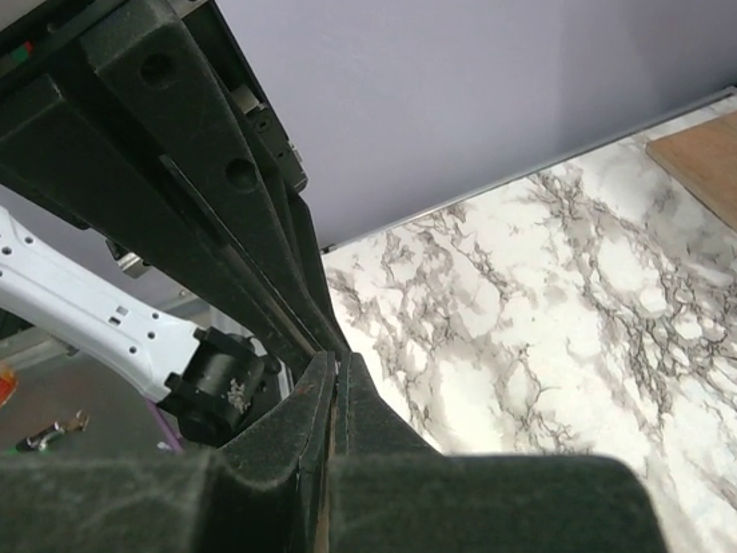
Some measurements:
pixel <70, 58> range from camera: 12cm
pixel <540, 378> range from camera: 50cm
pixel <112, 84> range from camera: 11cm
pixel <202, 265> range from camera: 15cm
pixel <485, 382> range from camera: 51cm
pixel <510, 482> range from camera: 3cm
